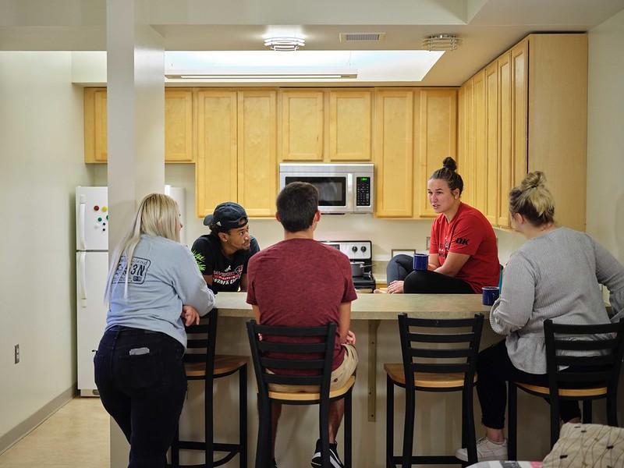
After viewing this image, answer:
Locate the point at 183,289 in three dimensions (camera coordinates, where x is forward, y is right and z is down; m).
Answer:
(2.58, -0.51, 0.22)

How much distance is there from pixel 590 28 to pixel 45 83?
3497mm

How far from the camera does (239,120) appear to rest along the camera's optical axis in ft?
17.1

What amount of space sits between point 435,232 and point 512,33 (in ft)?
3.83

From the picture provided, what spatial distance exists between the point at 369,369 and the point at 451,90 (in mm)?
2877

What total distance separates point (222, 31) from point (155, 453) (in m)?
2.11

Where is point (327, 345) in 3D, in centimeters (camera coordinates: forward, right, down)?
(241, 6, 42)

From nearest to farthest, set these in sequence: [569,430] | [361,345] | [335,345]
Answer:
1. [569,430]
2. [335,345]
3. [361,345]

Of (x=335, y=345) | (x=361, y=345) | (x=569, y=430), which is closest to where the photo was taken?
(x=569, y=430)

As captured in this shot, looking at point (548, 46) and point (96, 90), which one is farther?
point (96, 90)

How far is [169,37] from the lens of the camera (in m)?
3.50

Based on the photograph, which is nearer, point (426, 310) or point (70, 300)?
point (426, 310)

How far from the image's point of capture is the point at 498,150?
396 cm

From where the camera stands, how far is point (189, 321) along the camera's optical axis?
104 inches

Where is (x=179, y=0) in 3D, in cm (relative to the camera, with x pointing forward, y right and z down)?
(326, -66, -117)

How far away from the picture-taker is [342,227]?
564 cm

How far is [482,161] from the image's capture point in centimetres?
436

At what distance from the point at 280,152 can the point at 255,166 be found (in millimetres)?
232

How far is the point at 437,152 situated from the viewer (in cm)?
519

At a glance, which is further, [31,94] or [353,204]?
[353,204]

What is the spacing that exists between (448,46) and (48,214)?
2.93 metres

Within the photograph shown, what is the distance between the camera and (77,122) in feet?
16.8

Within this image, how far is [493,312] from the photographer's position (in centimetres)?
263
